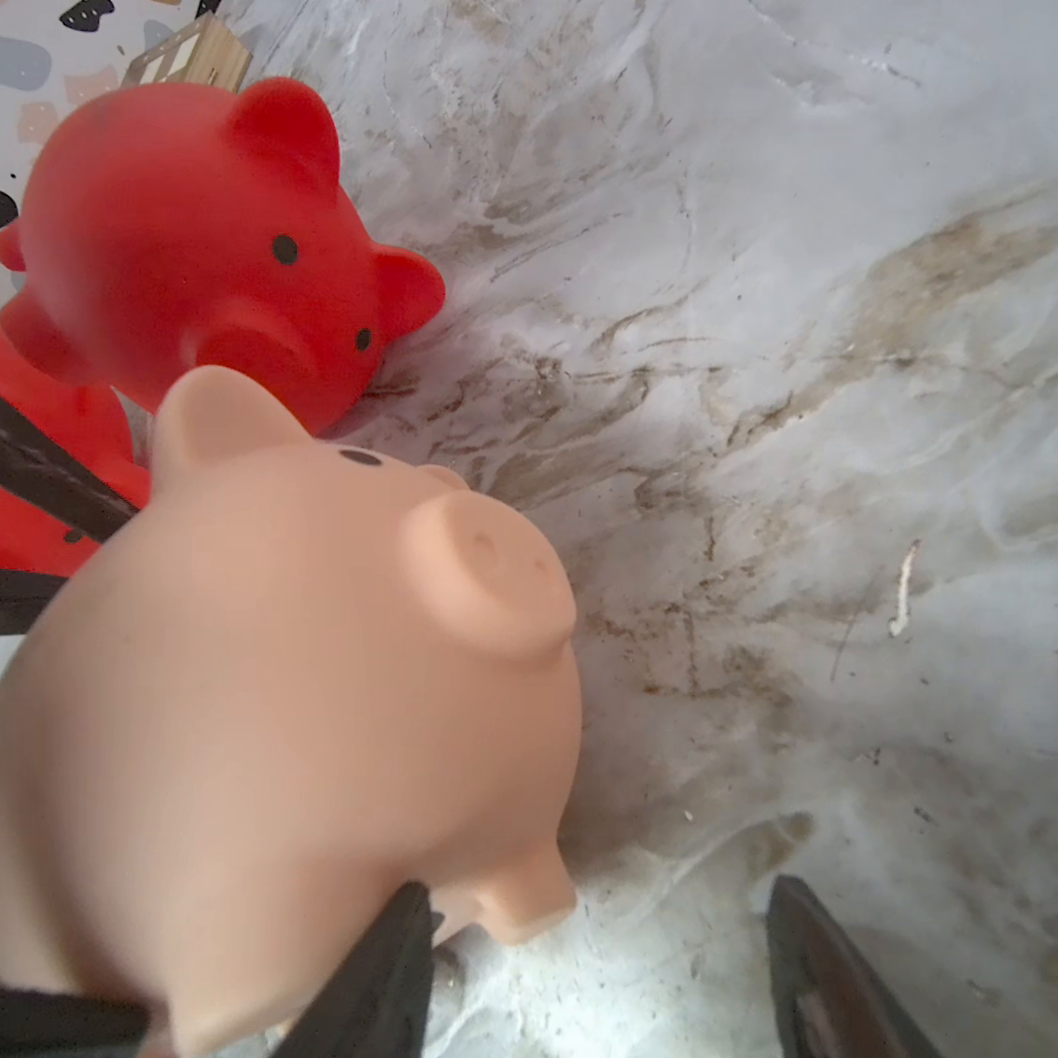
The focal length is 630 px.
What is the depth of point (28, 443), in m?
0.135
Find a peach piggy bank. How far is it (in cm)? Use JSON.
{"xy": [281, 725], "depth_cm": 8.6}
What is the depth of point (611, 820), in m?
0.148
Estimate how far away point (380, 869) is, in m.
0.090
